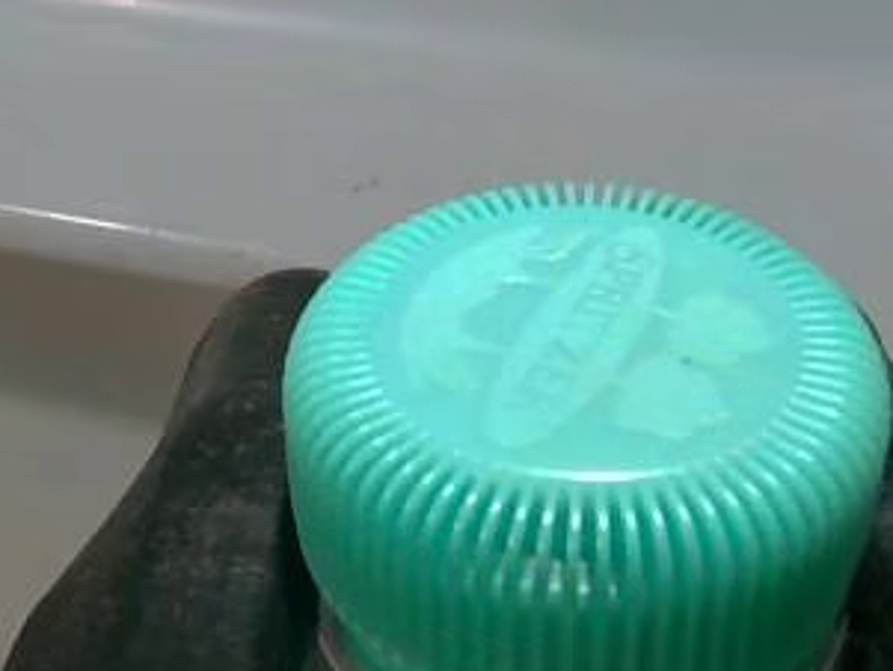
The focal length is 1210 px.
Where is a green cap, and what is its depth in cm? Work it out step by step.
Pixel: (588, 414)
Opposite edges: (292, 483), (876, 483)
Apparent span = 876 − 292 = 584 px
True span ≈ 3.1 cm
Distance = focal length × true span ÷ apparent span = 1210 × 3.1 ÷ 584 = 6.4 cm
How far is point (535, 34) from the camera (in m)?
0.212
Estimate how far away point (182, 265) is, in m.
0.176
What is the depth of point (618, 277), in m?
0.071
